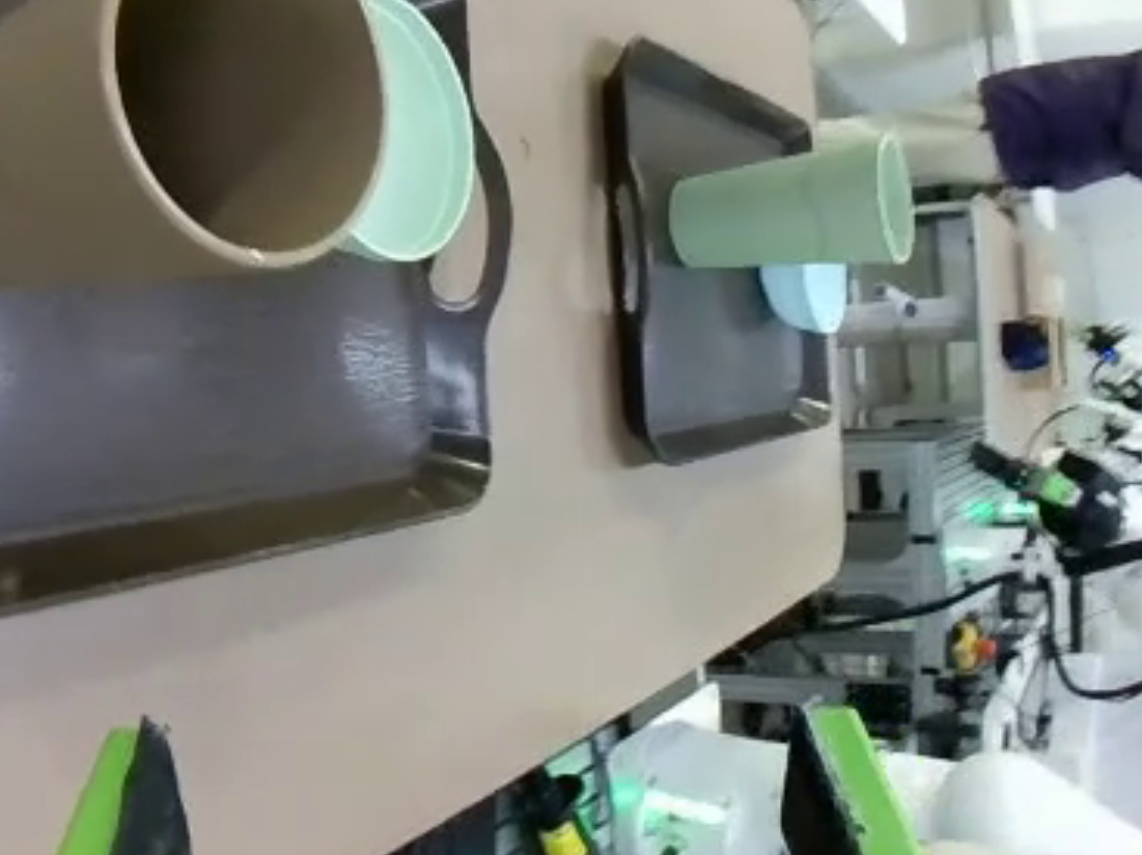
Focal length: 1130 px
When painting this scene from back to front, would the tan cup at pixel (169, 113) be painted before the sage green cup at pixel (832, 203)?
No.

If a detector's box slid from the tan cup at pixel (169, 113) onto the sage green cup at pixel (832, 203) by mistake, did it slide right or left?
Right.

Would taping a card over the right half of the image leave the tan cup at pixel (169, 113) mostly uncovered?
Yes.

